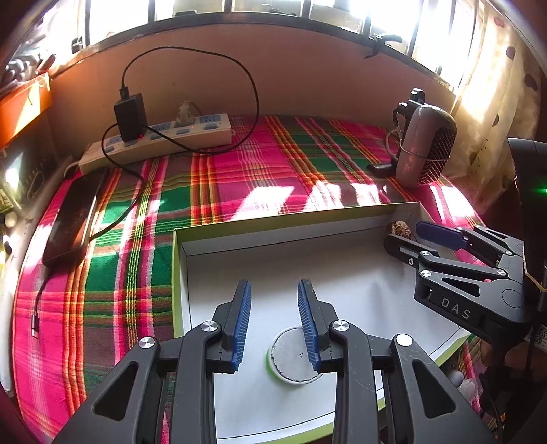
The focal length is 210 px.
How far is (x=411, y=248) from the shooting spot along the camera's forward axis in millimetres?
138

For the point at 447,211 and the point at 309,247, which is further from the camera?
the point at 447,211

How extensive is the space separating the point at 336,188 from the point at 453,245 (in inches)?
5.70

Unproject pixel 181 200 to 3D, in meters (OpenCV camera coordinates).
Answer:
(-0.096, -0.033, 0.203)

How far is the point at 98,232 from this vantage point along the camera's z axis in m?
0.16

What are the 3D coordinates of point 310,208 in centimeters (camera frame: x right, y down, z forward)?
(3.8, -2.4, 21.4)

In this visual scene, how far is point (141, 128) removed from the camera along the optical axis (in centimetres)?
24.0

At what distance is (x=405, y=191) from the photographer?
0.867 ft

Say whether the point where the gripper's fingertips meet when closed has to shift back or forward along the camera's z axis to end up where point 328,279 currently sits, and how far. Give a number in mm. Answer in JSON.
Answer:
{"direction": "forward", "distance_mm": 32}

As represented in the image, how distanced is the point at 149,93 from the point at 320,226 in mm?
378

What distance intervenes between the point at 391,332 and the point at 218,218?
182mm

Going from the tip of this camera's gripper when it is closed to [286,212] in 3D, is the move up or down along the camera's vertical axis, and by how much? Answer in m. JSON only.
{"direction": "up", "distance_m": 0.054}

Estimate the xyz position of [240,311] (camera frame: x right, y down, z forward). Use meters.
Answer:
(-0.015, 0.036, 0.091)

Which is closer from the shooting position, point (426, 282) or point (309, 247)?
point (426, 282)

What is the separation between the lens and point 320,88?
0.35 metres

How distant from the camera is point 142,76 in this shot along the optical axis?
0.24 meters

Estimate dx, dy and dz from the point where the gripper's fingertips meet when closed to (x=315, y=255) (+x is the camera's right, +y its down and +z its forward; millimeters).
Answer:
(35, -15, 45)

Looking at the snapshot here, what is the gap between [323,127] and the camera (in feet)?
1.21

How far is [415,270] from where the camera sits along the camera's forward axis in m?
0.17

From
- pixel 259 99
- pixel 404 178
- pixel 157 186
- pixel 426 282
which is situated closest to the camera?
pixel 426 282

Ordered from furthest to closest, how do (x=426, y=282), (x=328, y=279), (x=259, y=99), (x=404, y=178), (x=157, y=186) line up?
(x=259, y=99) → (x=404, y=178) → (x=157, y=186) → (x=328, y=279) → (x=426, y=282)

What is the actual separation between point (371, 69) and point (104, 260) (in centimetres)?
55.4

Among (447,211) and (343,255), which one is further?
(447,211)

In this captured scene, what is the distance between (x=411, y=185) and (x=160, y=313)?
336 millimetres

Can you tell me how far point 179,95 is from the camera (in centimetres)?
29.8

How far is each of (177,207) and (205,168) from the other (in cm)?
7.0

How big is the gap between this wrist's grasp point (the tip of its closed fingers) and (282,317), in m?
0.03
